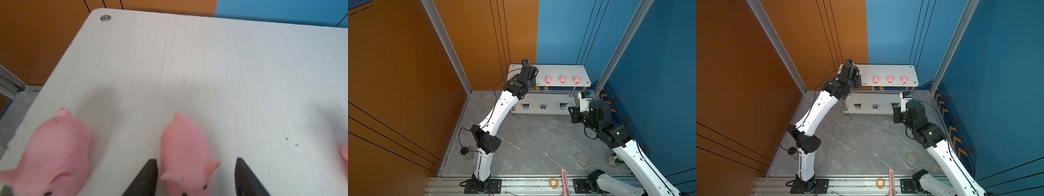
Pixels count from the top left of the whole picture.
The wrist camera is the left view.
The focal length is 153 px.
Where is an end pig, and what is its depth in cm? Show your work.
Location: (53, 165)
Edges: (28, 142), (77, 193)
Size in pixels = √((77 − 28)² + (193 − 142)²) = 71 px
Real size ≈ 3.6 cm
Depth = focal length × real size ÷ size in pixels = 153 × 3.6 ÷ 71 = 7.8 cm
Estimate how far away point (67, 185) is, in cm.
7.9
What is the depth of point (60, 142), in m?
0.083
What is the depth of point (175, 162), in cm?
8.3
